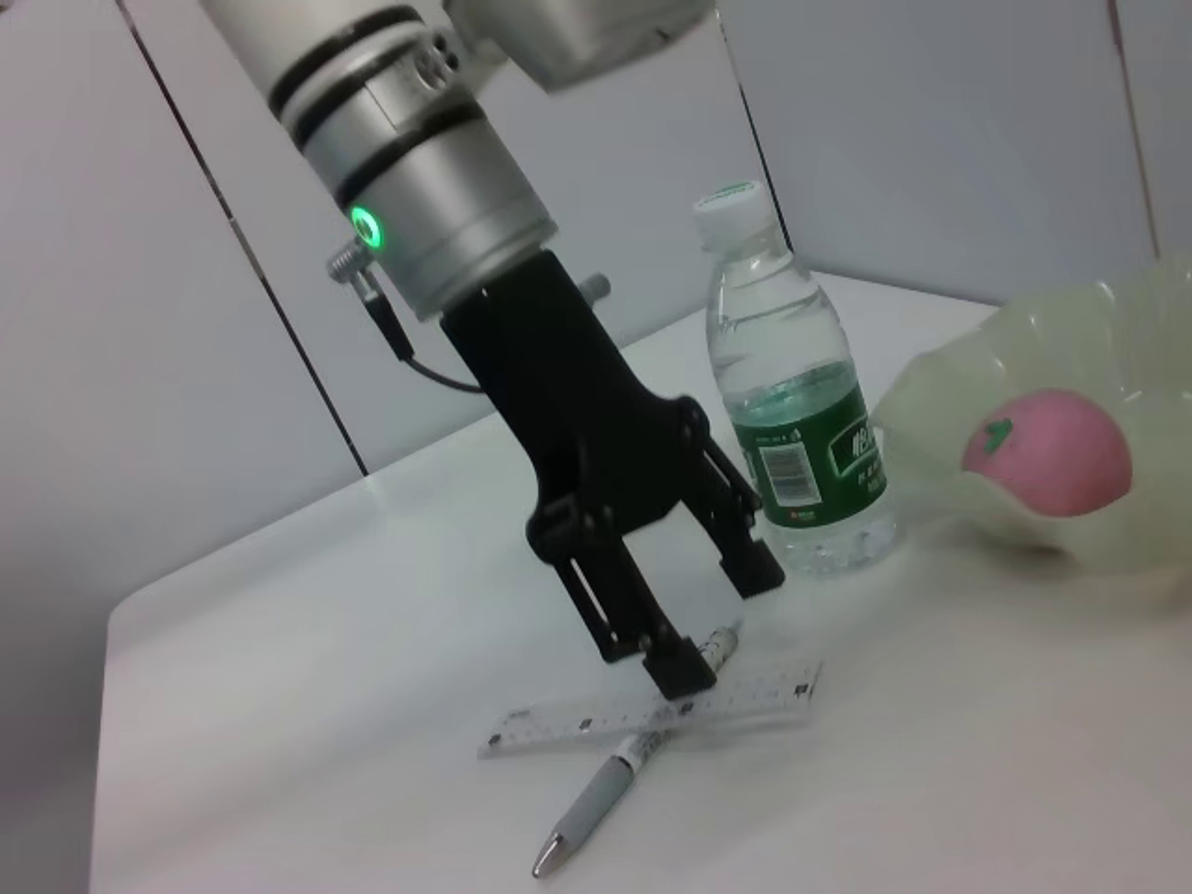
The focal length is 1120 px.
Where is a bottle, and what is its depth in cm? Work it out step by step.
Position in the image: (792, 412)
Opposite edges: (729, 190), (844, 566)
Size in pixels = √((844 − 729)² + (566 − 190)²) = 393 px
True size ≈ 17.7 cm
Depth = focal length × true size / size in pixels = 1120 × 17.7 / 393 = 50.4 cm
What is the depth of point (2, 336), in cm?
76.1
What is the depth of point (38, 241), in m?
0.754
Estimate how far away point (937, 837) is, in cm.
36.5
